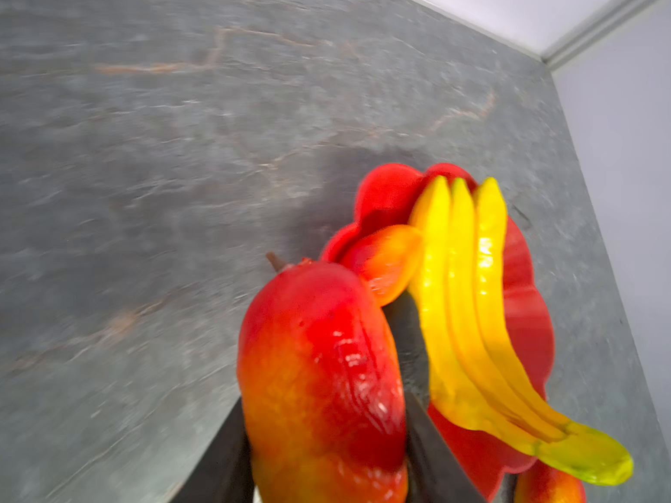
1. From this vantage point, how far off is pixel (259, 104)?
Pixel (259, 104) sits 0.253 m from the camera.
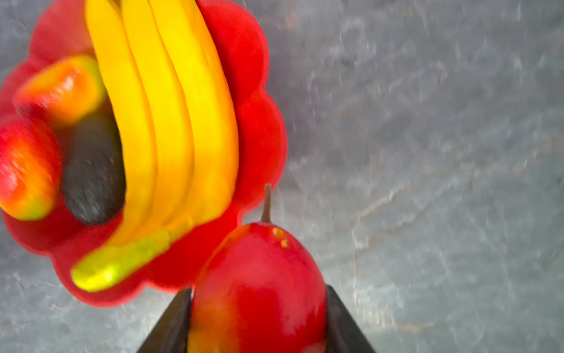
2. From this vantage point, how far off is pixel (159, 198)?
Pixel (159, 198) sits 0.194 m from the camera.
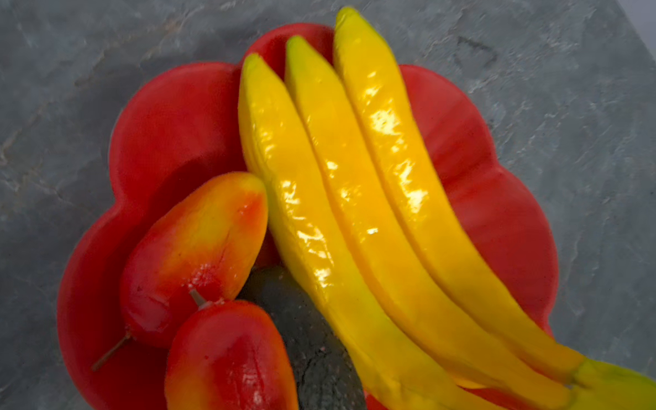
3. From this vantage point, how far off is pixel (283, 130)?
Pixel (283, 130) sits 0.182 m from the camera.
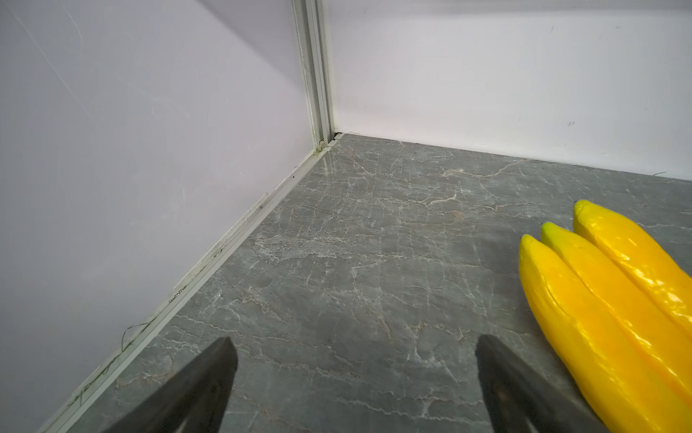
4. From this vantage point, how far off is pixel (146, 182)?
Pixel (146, 182) sits 0.245 m from the camera.
